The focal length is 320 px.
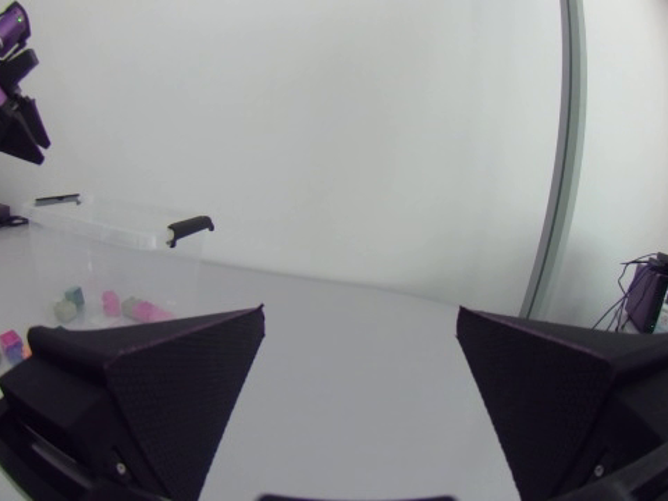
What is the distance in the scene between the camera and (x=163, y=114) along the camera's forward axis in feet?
2.280

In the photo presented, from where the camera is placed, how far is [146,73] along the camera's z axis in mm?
659

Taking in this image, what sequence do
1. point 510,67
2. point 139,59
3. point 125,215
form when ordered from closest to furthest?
point 125,215 < point 139,59 < point 510,67

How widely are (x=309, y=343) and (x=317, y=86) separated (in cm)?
59.0

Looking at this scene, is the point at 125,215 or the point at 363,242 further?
the point at 363,242

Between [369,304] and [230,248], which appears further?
[230,248]

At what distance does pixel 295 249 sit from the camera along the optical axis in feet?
2.632

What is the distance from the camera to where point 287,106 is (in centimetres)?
71.5

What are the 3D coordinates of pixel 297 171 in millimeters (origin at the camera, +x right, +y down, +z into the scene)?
(-92, -191, 756)

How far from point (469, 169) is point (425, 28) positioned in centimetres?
41.5

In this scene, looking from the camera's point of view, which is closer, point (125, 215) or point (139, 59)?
point (125, 215)

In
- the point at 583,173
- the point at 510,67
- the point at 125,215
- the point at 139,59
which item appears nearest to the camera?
the point at 125,215

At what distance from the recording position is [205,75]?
0.679 m

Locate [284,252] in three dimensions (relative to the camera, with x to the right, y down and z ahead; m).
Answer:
(-0.126, 0.006, 0.802)

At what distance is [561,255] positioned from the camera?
0.585 metres

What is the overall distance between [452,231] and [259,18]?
78.3cm

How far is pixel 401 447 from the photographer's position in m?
0.287

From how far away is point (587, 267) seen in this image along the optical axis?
91.0 cm

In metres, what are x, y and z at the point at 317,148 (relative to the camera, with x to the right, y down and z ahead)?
(-0.042, -0.248, 0.745)

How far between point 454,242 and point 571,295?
58.6cm

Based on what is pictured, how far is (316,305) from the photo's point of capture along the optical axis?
64.9cm

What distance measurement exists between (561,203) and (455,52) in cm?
49.5

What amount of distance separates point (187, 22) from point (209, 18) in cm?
6.8
